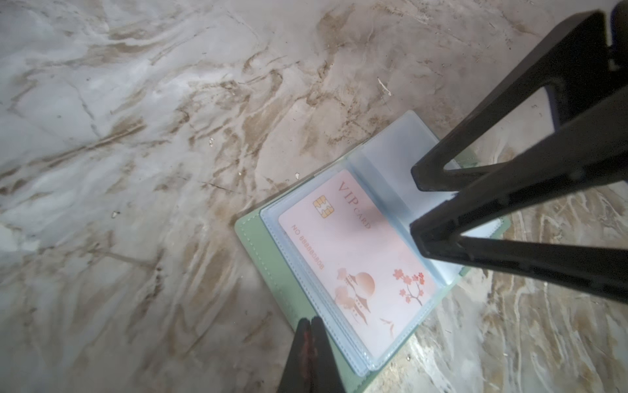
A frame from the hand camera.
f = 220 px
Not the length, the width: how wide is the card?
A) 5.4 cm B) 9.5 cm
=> A) 5.4 cm
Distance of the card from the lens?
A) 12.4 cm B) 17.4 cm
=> A) 12.4 cm
